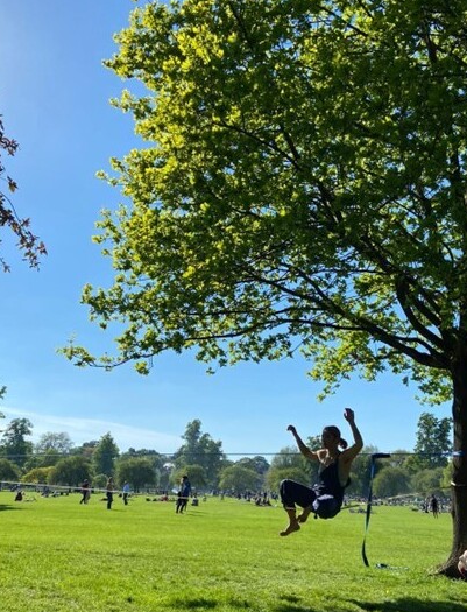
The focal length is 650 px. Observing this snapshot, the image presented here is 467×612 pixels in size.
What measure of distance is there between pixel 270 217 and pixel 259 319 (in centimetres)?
354

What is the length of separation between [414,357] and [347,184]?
4149 mm

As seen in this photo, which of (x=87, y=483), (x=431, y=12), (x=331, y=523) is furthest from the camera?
(x=87, y=483)

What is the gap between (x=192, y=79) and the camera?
11323mm

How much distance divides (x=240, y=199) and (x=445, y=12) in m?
4.31

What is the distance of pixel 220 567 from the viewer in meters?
12.4

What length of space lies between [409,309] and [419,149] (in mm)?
3790

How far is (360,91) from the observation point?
10220mm

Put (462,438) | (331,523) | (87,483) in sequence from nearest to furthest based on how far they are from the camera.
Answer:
(462,438) < (331,523) < (87,483)

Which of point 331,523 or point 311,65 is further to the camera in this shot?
point 331,523

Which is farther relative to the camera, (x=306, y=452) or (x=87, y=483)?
(x=87, y=483)

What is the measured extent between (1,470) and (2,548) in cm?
5669

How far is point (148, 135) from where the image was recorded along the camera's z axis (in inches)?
539

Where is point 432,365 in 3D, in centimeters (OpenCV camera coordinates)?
(407, 121, 1317)

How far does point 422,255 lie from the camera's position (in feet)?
32.8

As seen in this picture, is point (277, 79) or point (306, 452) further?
point (277, 79)

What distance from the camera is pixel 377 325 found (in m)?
13.8

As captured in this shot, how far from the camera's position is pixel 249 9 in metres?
11.3

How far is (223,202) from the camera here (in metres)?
11.2

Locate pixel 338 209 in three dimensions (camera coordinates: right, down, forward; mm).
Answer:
(1688, -1556, 10421)

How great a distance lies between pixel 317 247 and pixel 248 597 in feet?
17.7

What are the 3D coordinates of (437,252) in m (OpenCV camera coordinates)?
(3.16, -0.83, 10.01)

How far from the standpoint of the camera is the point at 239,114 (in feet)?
36.0
